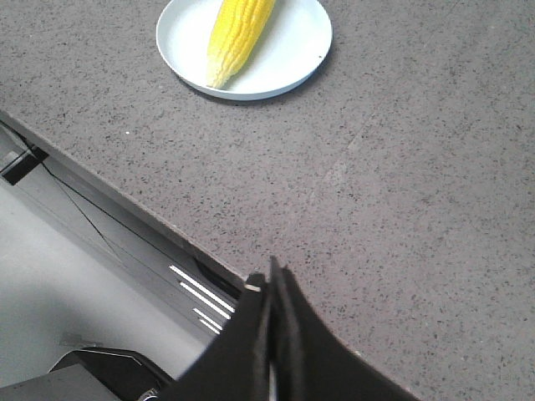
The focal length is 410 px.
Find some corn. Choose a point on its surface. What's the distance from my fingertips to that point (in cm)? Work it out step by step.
Where the fingertips would meet: at (275, 303), depth: about 11.7 cm
Corn: at (234, 32), depth: about 40.1 cm
Forward = object depth - fingertip depth = 40.1 - 11.7 = 28.4 cm
Right of the fingertips: about -3.3 cm
Down from the fingertips: about -18.5 cm
Total distance = sqrt(forward^2 + right^2 + down^2) = sqrt(28.4^2 + (-3.3)^2 + (-18.5)^2) = 34.1 cm
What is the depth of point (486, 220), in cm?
35.1
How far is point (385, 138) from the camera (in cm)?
39.3
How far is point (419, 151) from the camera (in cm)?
38.6
